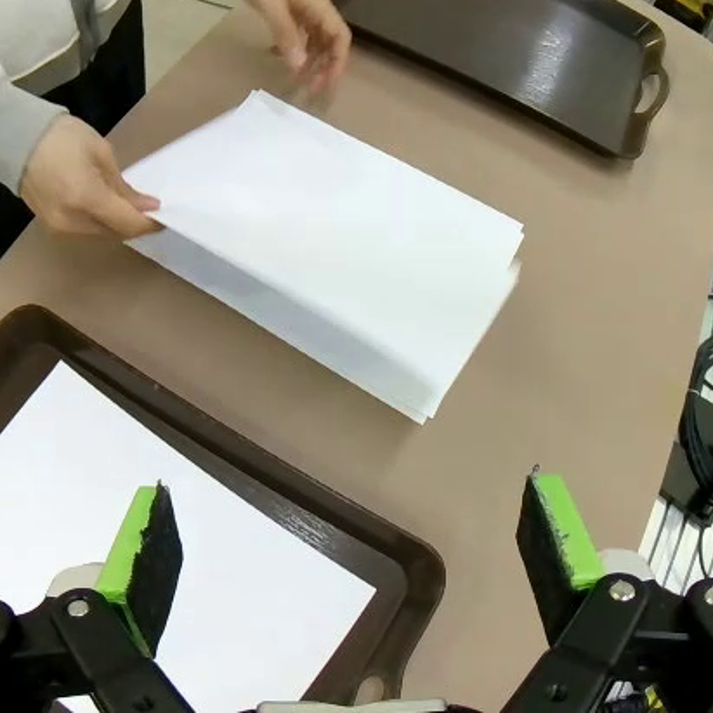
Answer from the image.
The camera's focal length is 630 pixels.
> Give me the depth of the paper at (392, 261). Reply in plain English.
Seen from the camera, the paper at (392, 261) lies at a depth of 0.536 meters.
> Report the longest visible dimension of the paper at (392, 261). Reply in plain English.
In real life, the paper at (392, 261) is about 0.324 meters long.
